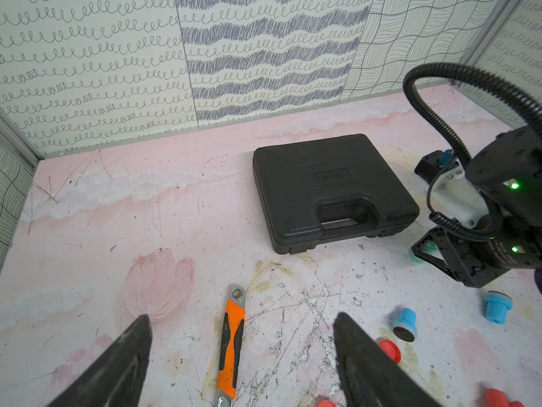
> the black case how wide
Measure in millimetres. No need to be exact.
~233 millimeters.
